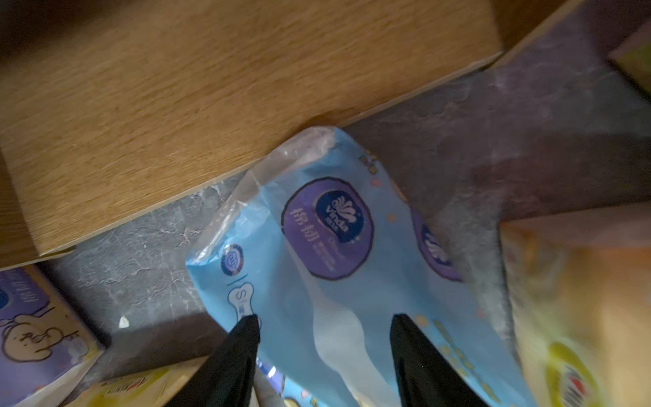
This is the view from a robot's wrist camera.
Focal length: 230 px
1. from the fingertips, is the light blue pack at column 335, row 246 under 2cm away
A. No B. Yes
A. No
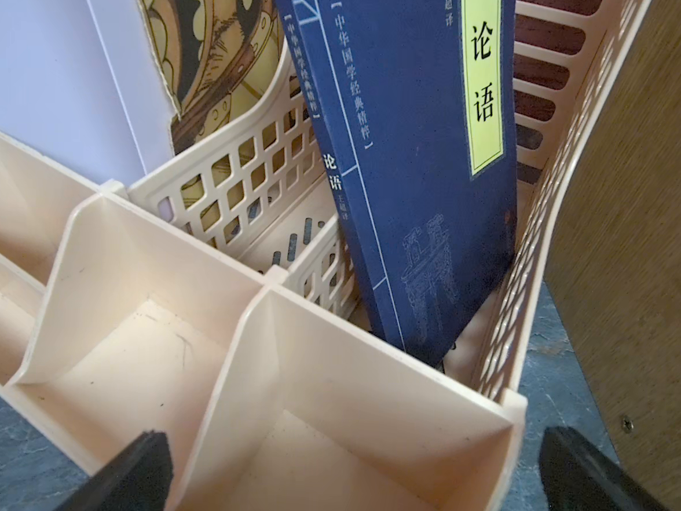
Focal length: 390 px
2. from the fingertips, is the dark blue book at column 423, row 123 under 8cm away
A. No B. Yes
A. No
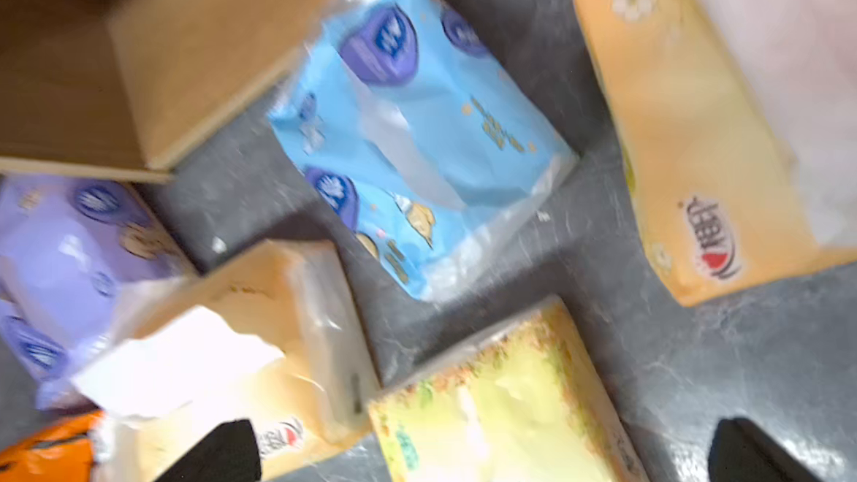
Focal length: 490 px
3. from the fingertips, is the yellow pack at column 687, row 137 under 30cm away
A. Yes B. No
A. Yes
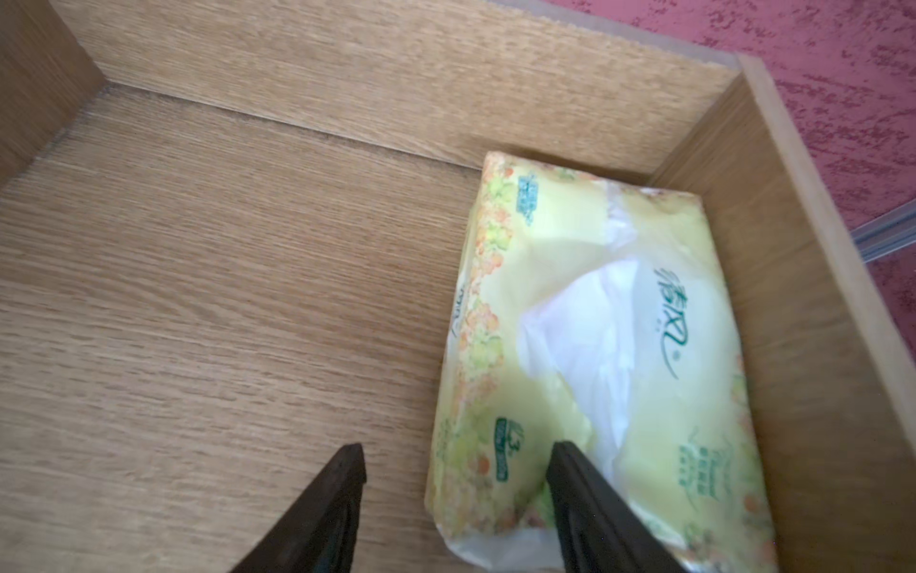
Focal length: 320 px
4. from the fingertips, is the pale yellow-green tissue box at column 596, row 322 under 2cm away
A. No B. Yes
A. No
